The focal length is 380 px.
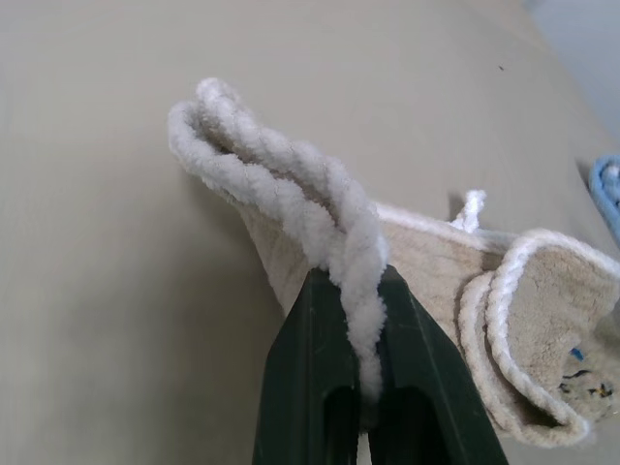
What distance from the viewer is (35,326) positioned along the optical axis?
0.11 m

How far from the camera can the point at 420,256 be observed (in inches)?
7.75

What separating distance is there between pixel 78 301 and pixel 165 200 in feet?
0.15

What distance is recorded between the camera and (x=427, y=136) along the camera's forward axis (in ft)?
0.93

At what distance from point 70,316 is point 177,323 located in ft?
0.10

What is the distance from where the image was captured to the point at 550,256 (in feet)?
0.69

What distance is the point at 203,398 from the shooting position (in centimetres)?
11.9

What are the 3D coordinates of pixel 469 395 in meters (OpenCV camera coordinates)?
(0.025, 0.025, 0.059)

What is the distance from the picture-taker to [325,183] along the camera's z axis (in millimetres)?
83

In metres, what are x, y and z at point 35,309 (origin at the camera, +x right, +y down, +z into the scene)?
(-0.078, 0.022, 0.107)

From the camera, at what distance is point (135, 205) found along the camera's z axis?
0.14m

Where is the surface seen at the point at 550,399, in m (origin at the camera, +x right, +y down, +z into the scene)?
(0.107, 0.074, 0.168)

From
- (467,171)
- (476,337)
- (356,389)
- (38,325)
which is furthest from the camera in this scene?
(467,171)

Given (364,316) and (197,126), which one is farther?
(197,126)

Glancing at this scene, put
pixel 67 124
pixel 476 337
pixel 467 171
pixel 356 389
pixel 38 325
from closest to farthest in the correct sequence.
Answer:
pixel 356 389
pixel 38 325
pixel 67 124
pixel 476 337
pixel 467 171

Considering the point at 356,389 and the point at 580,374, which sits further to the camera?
the point at 580,374

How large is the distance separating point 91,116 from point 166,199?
1.66 inches

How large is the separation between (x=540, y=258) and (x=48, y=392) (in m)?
0.23

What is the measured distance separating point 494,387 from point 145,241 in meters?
0.16

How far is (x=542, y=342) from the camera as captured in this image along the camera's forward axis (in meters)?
0.20

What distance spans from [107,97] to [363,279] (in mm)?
136

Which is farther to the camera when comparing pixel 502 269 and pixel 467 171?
pixel 467 171

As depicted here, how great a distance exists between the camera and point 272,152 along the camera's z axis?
0.296ft
